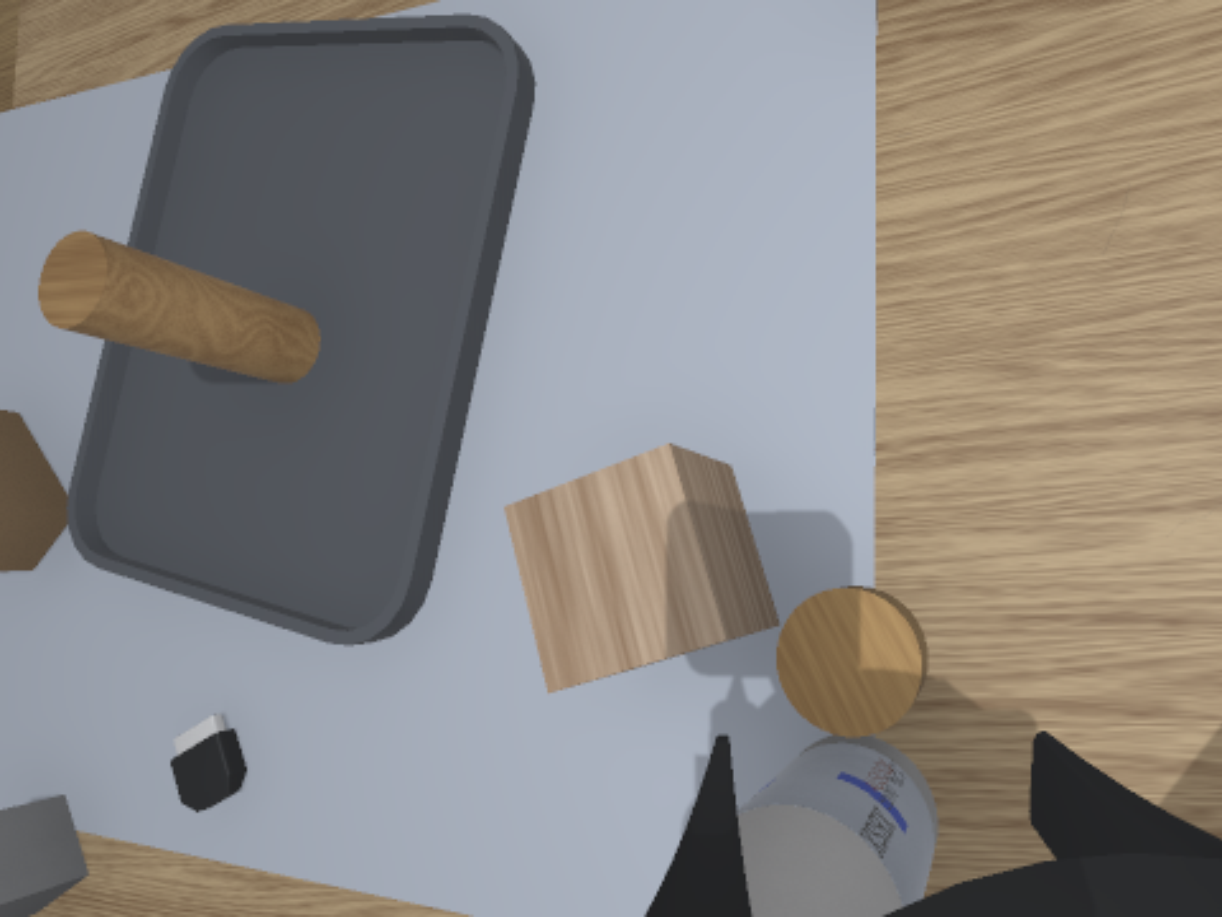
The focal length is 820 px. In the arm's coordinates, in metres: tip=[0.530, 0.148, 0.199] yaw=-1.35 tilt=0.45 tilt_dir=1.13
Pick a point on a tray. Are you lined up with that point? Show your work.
Tray: at (393, 284)
Where the gripper would land: (929, 692)
Offset right in the picture ≈ -0.198 m
Offset up in the picture ≈ 0.150 m
Picture right, in the arm's axes = (cos(yaw), sin(yaw)) = (cos(-1.35), sin(-1.35)) = (0.219, -0.976)
Picture up, in the arm's axes = (-sin(yaw), cos(yaw)) = (0.976, 0.219)
Move = offset right × picture right + offset up × picture up = -0.198 × (0.219, -0.976) + 0.150 × (0.976, 0.219) = (0.103, 0.226) m
New position = tip + move = (0.530, 0.148) + (0.103, 0.226) = (0.633, 0.374) m
Length of the move = √(0.103² + 0.226²) = 0.248 m
Lined up (within 0.02 m)? 0.248 ≥ 0.02, so no
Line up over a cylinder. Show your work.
Cylinder: at (851, 661)
Where the gripper would land: (929, 692)
Offset right in the picture ≈ -0.018 m
Offset up in the picture ≈ 0.010 m
Picture right, in the arm's axes = (cos(yaw), sin(yaw)) = (cos(-1.35), sin(-1.35)) = (0.219, -0.976)
Picture up, in the arm's axes = (-sin(yaw), cos(yaw)) = (0.976, 0.219)
Move = offset right × picture right + offset up × picture up = -0.018 × (0.219, -0.976) + 0.010 × (0.976, 0.219) = (0.006, 0.020) m
New position = tip + move = (0.530, 0.148) + (0.006, 0.020) = (0.536, 0.168) m
Length of the move = √(0.006² + 0.020²) = 0.021 m
Lined up to begin with (within 0.02 m)? 0.021 ≥ 0.02, so no
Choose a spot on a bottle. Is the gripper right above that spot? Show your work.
Bottle: at (838, 834)
Where the gripper would land: (929, 692)
Offset right in the picture ≈ -0.011 m
Offset up in the picture ≈ -0.016 m
Picture right, in the arm's axes = (cos(yaw), sin(yaw)) = (cos(-1.35), sin(-1.35)) = (0.219, -0.976)
Picture up, in the arm's axes = (-sin(yaw), cos(yaw)) = (0.976, 0.219)
Move = offset right × picture right + offset up × picture up = -0.011 × (0.219, -0.976) + (-0.016) × (0.976, 0.219) = (-0.018, 0.007) m
New position = tip + move = (0.530, 0.148) + (-0.018, 0.007) = (0.512, 0.155) m
Length of the move = √((-0.018)² + 0.007²) = 0.019 m
Lined up (within 0.02 m)? 0.019 < 0.02, so yes
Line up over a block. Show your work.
Block: at (637, 566)
Where the gripper would land: (929, 692)
Offset right in the picture ≈ -0.069 m
Offset up in the picture ≈ 0.037 m
Picture right, in the arm's axes = (cos(yaw), sin(yaw)) = (cos(-1.35), sin(-1.35)) = (0.219, -0.976)
Picture up, in the arm's axes = (-sin(yaw), cos(yaw)) = (0.976, 0.219)
Move = offset right × picture right + offset up × picture up = -0.069 × (0.219, -0.976) + 0.037 × (0.976, 0.219) = (0.021, 0.075) m
New position = tip + move = (0.530, 0.148) + (0.021, 0.075) = (0.551, 0.223) m
Length of the move = √(0.021² + 0.075²) = 0.078 m
Lined up to begin with (within 0.02 m)? 0.078 ≥ 0.02, so no
